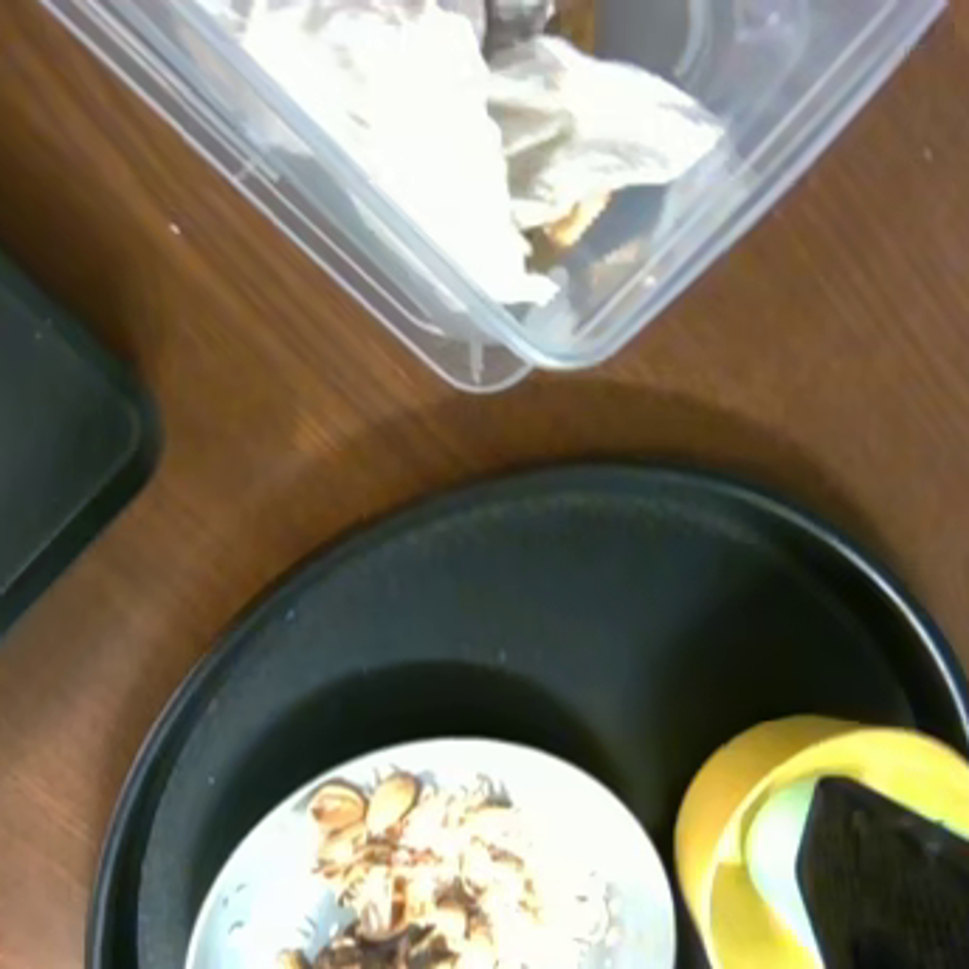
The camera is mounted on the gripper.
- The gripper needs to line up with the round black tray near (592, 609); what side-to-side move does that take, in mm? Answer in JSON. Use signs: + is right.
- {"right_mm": 86}
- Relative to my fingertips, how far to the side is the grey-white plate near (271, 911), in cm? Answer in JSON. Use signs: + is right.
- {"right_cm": -3.5}
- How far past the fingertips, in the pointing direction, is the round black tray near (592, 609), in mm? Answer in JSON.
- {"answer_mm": 225}
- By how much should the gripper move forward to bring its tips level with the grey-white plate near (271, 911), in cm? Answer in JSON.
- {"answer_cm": 16.4}
